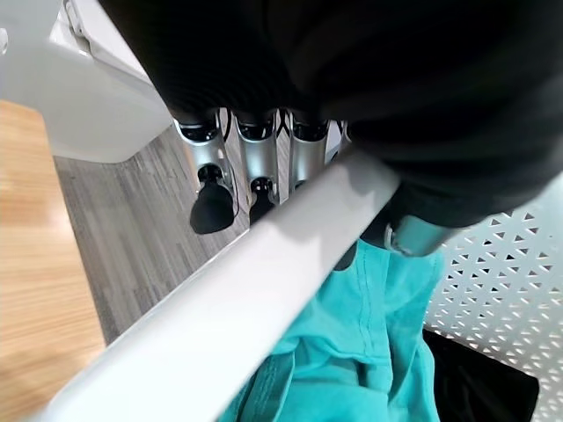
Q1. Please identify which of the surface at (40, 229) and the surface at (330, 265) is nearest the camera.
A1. The surface at (330, 265).

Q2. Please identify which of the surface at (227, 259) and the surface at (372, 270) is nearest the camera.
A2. The surface at (227, 259).

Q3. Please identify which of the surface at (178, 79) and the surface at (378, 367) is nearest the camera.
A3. The surface at (178, 79).

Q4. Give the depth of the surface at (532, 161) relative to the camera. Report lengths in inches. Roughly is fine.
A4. 2 inches.

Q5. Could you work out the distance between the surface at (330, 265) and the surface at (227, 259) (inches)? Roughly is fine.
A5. 1 inch.

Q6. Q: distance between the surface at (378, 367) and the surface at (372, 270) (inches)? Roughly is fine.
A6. 2 inches.

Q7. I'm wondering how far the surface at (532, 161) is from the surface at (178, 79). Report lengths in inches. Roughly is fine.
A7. 3 inches.

